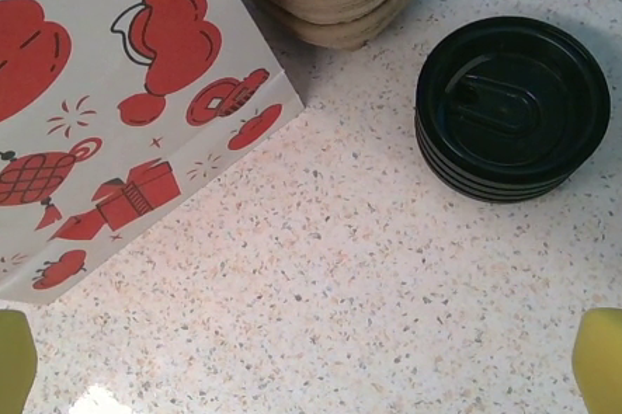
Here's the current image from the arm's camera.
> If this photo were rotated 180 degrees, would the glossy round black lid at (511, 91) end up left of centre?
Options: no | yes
yes
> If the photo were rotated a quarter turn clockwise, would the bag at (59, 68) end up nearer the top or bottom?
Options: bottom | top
top
